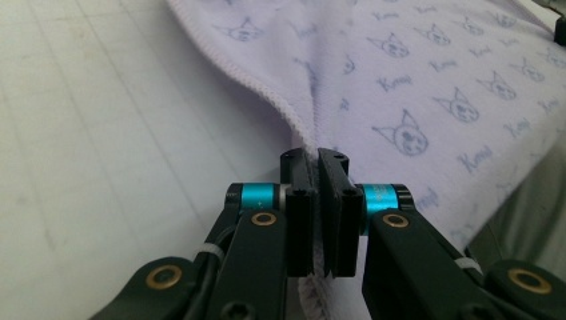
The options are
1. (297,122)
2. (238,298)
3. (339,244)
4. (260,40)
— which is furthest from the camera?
(260,40)

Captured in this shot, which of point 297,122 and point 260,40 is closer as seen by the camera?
point 297,122

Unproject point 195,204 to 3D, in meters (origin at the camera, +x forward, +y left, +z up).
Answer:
(0.103, 0.031, -0.016)

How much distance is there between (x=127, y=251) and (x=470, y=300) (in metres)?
0.090

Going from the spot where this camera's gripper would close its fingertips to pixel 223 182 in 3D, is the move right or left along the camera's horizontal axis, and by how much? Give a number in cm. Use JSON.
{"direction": "left", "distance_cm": 3.2}

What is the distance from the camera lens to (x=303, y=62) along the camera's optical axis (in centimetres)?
15.0

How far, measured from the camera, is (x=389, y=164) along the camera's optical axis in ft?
0.413

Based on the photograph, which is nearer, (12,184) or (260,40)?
(12,184)

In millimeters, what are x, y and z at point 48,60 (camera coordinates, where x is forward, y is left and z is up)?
(124, 101, 43)

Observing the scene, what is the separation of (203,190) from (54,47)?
0.324ft

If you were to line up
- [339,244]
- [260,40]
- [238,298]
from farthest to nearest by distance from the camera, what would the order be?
1. [260,40]
2. [339,244]
3. [238,298]

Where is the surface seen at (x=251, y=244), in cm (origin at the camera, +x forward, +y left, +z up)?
(6.1, 0.7, -1.8)

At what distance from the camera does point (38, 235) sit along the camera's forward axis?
86 mm

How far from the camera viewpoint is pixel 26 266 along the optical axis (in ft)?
0.266

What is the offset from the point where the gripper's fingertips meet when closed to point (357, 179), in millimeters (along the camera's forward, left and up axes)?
(1, -20, 0)

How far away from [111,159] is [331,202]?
0.266ft

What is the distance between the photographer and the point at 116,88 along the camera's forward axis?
124 millimetres

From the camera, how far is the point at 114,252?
88 millimetres

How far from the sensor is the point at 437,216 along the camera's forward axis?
113mm

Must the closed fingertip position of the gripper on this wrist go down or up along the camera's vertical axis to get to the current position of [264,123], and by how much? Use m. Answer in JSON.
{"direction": "up", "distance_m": 0.023}

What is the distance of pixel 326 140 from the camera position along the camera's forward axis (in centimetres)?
12.0

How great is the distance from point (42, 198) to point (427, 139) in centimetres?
16.5

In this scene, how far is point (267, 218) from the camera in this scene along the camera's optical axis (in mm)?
72

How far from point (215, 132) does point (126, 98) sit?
0.041m

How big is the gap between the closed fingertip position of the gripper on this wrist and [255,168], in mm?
22

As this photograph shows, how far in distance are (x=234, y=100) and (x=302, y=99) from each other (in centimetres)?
3.0

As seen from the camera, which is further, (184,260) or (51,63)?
(51,63)
